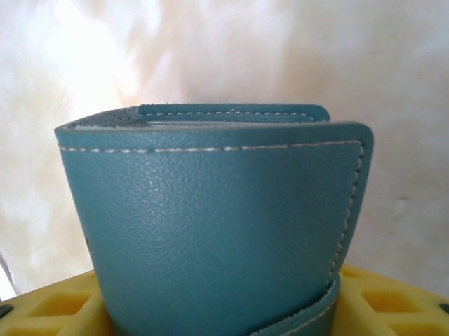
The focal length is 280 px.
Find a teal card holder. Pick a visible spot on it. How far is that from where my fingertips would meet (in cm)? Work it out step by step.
Where the fingertips would meet: pixel (226, 275), depth ≈ 9.3 cm
Teal card holder: pixel (210, 224), depth ≈ 5.2 cm
Forward = object depth − fingertip depth = 5.2 − 9.3 = -4.1 cm
Right of the fingertips ≈ -0.3 cm
Down from the fingertips ≈ -2.5 cm
Straight-line distance = √(forward² + right² + down²) = √((-4.1)² + (-0.3)² + (-2.5)²) = 4.8 cm
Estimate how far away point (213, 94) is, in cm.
12.1
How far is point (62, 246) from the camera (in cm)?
13.3
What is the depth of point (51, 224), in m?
0.131
